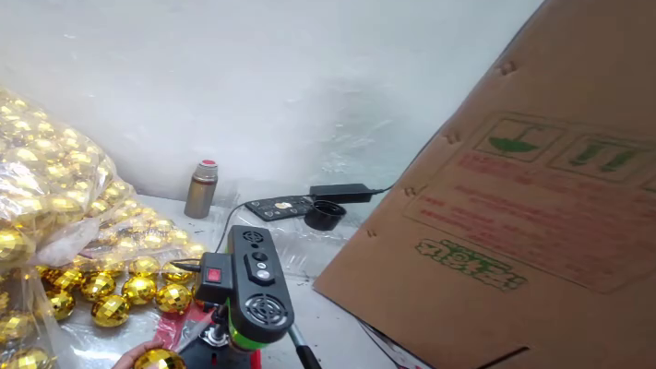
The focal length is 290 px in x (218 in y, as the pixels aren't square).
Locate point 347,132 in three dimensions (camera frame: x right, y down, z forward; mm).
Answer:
(37, -169, 813)

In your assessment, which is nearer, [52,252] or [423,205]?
[52,252]

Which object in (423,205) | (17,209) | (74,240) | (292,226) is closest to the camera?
(17,209)

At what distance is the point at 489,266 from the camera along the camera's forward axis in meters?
0.47

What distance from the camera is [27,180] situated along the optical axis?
9.50 inches

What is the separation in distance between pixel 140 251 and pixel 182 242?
3.55 inches

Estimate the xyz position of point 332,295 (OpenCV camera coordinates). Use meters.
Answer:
(0.009, 0.267, 0.566)

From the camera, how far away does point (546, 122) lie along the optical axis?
0.42 meters

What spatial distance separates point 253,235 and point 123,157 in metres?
0.57

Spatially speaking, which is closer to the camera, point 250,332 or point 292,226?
point 250,332

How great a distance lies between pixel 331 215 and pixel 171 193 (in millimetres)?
453

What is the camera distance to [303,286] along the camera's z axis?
58.6 cm

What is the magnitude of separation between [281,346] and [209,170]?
457 millimetres

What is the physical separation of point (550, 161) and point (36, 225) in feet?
1.84

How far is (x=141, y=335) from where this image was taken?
0.33 meters

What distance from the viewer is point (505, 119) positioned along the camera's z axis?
427mm

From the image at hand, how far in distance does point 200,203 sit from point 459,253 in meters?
0.48

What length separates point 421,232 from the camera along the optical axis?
49.2cm

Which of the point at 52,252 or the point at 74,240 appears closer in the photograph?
the point at 52,252

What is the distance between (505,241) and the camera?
459 millimetres

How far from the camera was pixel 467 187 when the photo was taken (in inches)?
17.96

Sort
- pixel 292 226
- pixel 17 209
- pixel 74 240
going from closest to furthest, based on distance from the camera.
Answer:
pixel 17 209 → pixel 74 240 → pixel 292 226

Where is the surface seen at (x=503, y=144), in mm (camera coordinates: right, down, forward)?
(172, -56, 436)
